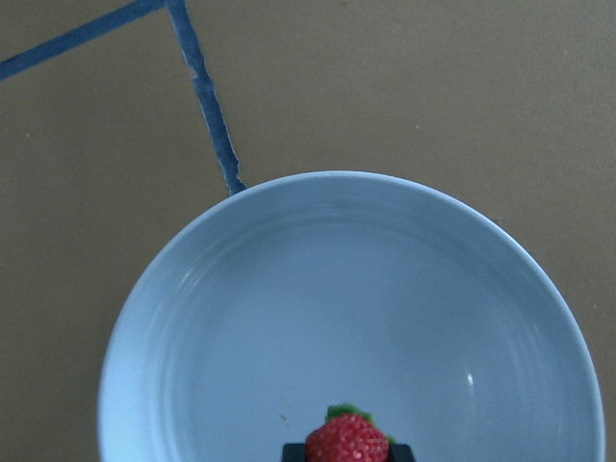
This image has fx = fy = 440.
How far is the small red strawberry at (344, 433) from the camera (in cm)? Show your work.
Real span ≈ 2.4 cm
Edge pixels: (311, 433), (383, 433)
Span in the image = 383 - 311 = 72 px
Depth = focal length · real span / span in the image = 440 · 2.4 / 72 = 14.7 cm
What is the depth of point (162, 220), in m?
0.221
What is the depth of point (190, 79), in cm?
22.4
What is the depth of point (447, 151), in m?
0.204
